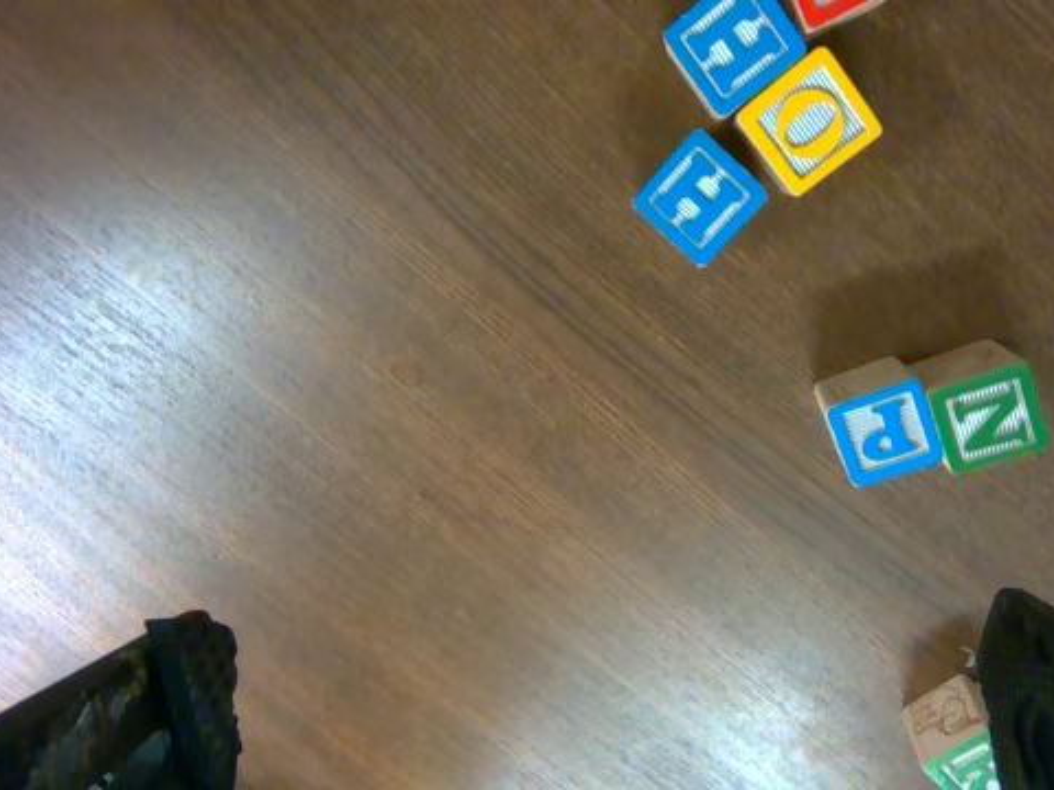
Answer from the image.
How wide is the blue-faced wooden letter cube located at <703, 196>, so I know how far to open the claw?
About 2.9 centimeters.

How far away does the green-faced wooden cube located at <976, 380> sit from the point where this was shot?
21.8 centimeters.

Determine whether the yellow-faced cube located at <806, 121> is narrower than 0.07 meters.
Yes.

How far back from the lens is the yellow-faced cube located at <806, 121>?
20.4 centimeters.

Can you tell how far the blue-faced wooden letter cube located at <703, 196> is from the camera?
The camera is 21.5 centimeters from the blue-faced wooden letter cube located at <703, 196>.

